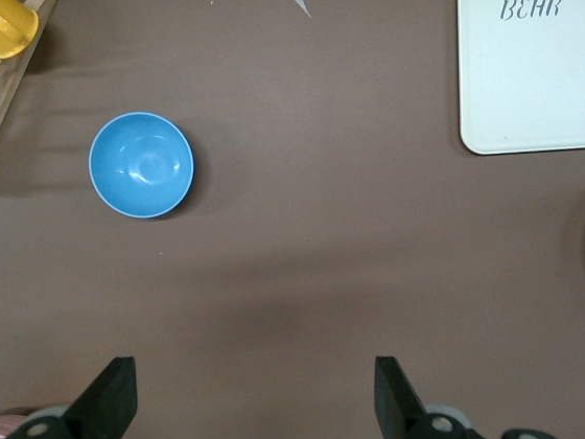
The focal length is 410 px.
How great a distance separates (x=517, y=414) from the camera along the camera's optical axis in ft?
1.990

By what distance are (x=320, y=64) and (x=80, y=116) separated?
1.105 feet

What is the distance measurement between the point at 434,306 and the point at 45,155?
1.935 ft

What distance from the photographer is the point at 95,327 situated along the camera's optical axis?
58.1cm

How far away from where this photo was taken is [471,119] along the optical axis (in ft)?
1.827

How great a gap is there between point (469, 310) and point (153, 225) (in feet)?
1.536

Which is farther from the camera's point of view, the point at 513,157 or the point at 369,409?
the point at 369,409

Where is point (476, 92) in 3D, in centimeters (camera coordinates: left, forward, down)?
(-25.2, 55.3, -17.4)

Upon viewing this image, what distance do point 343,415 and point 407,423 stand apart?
54.1 cm

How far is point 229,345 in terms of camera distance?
58.7cm

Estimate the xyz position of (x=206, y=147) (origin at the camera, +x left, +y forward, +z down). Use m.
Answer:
(0.119, 0.555, -0.099)

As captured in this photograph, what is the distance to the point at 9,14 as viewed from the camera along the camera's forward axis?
17.93 inches

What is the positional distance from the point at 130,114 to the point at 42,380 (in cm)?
41.7

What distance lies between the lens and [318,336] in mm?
587

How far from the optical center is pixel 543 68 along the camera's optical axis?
55.1 centimetres

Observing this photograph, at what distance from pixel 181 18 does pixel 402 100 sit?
0.320m

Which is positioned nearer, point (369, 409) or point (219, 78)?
point (219, 78)

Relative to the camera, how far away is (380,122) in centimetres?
55.5

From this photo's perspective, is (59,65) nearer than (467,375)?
Yes

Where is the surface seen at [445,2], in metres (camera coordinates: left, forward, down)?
(-0.205, 0.538, -0.291)

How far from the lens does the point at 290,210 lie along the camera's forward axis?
56.7 cm
